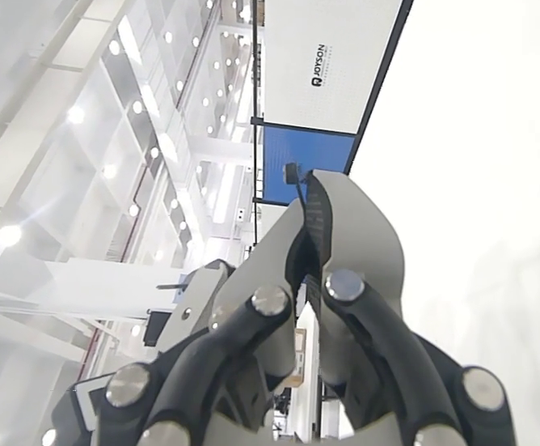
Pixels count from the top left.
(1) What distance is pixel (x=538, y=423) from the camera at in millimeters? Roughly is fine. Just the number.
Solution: 153
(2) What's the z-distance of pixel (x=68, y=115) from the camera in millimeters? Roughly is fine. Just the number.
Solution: 5297
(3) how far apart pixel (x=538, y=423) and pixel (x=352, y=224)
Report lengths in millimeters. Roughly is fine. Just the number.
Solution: 140
